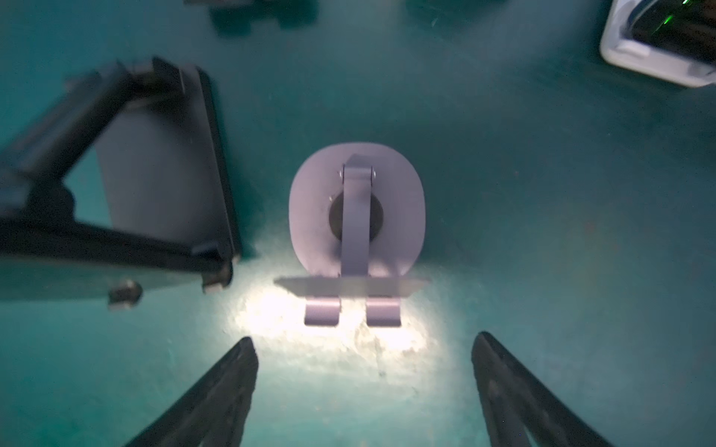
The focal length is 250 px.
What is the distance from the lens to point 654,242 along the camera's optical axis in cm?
15.2

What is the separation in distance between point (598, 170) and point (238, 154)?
0.219 metres

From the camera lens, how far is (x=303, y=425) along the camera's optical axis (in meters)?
0.162

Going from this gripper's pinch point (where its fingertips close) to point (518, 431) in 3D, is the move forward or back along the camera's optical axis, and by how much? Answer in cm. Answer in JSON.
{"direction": "back", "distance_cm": 1.8}

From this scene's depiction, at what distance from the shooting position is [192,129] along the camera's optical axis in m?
0.152

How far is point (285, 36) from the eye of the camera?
15.2 centimetres

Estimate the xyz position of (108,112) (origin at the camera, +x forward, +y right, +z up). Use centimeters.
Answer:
(10.9, -10.8, 4.1)

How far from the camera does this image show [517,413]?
71mm

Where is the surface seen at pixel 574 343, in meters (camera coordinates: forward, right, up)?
(0.156, 0.135, -0.075)

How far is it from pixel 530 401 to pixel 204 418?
0.285 feet

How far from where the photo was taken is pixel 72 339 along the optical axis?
0.162 metres

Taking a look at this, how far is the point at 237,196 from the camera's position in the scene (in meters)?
0.156

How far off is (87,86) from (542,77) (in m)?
0.231

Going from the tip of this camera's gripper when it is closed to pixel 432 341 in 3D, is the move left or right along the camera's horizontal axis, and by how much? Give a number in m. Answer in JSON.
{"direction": "right", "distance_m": 0.047}

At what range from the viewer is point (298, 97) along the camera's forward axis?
6.03 inches

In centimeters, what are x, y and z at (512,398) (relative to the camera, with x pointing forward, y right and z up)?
(7.2, 4.5, -4.9)

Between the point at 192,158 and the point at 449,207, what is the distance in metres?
0.159

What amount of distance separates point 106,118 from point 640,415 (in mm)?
329

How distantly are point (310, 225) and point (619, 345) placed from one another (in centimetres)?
20.4

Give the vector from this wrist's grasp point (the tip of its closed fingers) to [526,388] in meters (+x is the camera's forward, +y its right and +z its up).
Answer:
(-0.028, 0.045, 0.007)

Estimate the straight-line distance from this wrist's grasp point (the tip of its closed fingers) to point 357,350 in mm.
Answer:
70

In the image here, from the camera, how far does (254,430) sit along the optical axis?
163 mm
